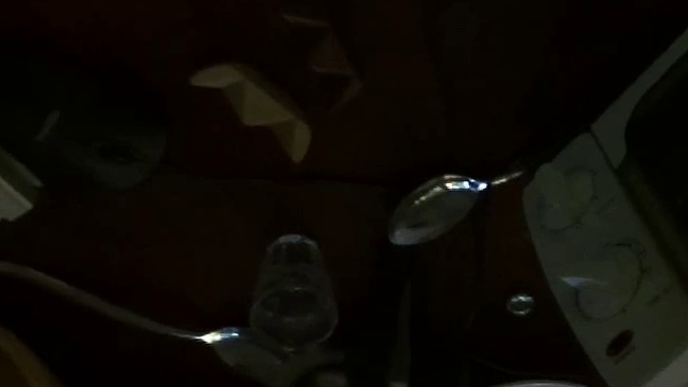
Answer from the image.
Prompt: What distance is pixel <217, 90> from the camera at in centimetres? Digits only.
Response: 46.7

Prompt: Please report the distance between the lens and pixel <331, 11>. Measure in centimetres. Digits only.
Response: 44.5

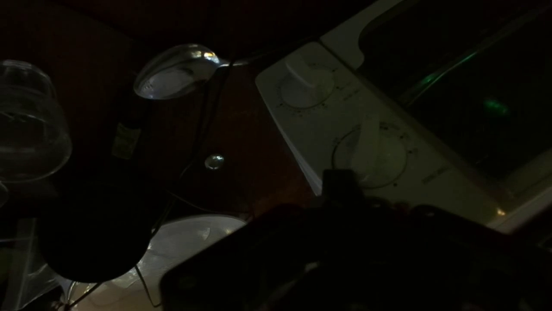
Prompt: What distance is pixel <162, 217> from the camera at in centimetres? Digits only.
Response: 30.3

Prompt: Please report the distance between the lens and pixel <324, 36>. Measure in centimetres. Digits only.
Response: 24.9

